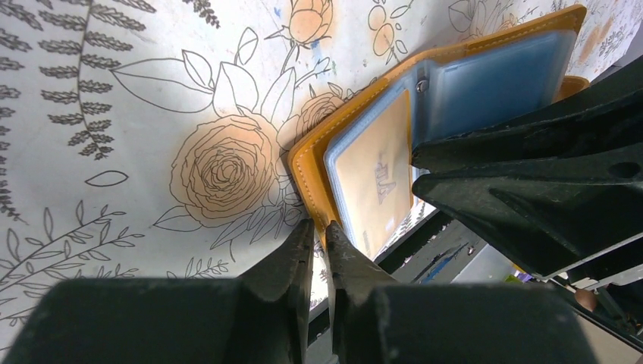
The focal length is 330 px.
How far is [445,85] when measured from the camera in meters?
0.149

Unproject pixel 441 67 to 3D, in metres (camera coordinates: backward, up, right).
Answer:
(-0.144, 0.052, 0.053)

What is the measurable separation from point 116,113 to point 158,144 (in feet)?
0.043

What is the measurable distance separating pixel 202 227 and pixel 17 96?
0.198 feet

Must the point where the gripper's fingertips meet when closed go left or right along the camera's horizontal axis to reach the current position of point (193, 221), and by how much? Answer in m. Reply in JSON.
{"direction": "left", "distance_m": 0.041}

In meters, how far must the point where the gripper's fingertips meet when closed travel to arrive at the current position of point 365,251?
0.037

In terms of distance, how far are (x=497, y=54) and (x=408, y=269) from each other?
0.588 feet

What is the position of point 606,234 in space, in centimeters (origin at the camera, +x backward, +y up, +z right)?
(-13.6, -2.1, 11.9)

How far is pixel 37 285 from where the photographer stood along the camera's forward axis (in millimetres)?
85

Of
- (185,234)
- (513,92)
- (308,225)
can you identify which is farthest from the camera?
(513,92)

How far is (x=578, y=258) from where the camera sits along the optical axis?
143 millimetres

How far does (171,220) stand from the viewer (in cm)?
10.3

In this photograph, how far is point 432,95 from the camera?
0.503ft

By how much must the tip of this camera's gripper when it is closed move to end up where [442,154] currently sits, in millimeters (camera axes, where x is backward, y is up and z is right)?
(-20, 35, 64)

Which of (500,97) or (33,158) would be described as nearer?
(33,158)

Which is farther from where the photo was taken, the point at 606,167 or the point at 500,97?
the point at 500,97

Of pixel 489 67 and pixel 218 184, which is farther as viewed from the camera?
pixel 489 67

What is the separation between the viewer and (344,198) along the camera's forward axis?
138mm

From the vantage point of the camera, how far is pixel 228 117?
10.0 centimetres

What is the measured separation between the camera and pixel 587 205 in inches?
5.40

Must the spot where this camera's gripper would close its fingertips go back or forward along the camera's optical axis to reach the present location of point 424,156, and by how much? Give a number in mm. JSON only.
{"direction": "forward", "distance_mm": 23}

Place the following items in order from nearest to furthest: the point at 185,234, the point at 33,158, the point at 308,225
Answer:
1. the point at 33,158
2. the point at 185,234
3. the point at 308,225

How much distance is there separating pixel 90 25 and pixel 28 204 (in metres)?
0.044

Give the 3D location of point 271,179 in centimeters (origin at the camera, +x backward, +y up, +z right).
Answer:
(-12.4, 0.2, -2.0)

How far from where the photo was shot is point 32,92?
6.8 centimetres

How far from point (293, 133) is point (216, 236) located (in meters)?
0.047

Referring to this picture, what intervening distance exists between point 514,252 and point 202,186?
0.148 m
